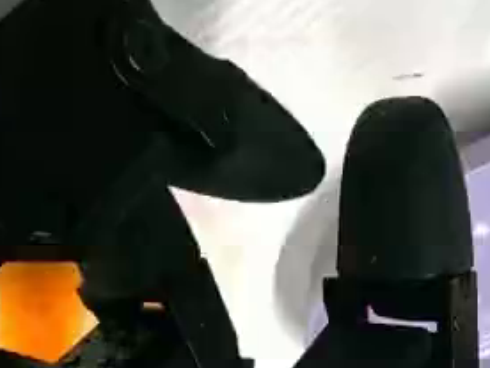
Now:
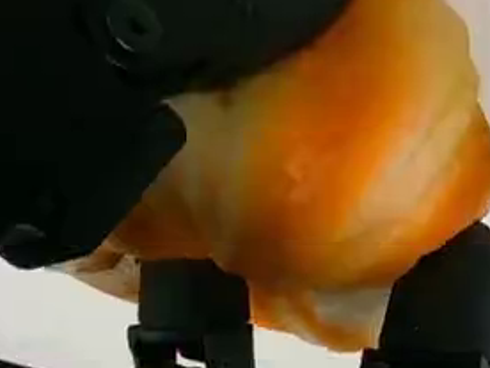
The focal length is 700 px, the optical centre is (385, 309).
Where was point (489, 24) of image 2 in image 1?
[201, 237]
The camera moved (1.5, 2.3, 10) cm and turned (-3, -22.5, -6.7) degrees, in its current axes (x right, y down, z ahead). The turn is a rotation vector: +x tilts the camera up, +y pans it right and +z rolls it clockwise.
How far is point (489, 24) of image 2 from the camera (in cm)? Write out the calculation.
Match in image 1: (201, 237)
Lens distortion: small
Without the rotation = (201, 237) rotated by (3, 22.5, 6.7) degrees = (491, 197)
Parallax in y = 197 - 24 = 173 px
Pixels from centre = 197 - 309 = -112 px
Depth = (focal length * move down - pixels from centre * move ahead) / parallax = (700 * 2.3 - (-112) * 10) / 173 = (1610 - (-1120)) / 173 = 2730 / 173 = 15.8 cm
